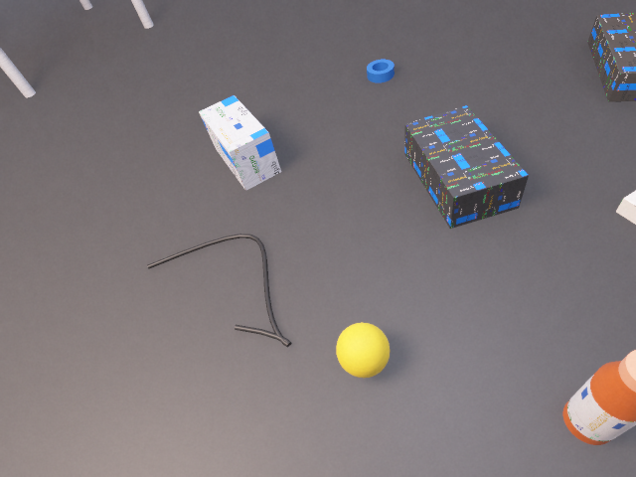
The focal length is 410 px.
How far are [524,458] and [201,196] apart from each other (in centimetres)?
56.7

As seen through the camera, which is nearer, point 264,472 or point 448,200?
point 264,472

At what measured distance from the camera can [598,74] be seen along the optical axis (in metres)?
0.71

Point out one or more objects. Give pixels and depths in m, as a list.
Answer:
- ball (363, 350): 0.416 m
- box (240, 141): 0.626 m

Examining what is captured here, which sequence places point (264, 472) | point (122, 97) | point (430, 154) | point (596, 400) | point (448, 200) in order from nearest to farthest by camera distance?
point (596, 400) < point (264, 472) < point (448, 200) < point (430, 154) < point (122, 97)

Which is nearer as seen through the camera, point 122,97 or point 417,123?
point 417,123

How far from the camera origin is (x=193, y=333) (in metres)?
0.53

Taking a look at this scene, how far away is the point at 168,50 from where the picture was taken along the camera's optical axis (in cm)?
107.2

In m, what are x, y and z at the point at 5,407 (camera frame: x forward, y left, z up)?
(0.507, 0.386, -0.209)

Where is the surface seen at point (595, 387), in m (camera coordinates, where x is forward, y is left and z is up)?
(0.328, -0.222, -0.119)

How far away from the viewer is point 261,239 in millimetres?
606

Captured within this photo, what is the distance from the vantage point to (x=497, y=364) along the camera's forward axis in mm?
438

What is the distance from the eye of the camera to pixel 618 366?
312 millimetres

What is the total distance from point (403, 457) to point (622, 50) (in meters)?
0.70

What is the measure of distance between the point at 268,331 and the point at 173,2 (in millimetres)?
1221

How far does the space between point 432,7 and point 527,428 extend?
0.93 meters

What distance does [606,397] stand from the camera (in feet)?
1.04

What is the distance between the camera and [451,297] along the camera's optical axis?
49.5cm
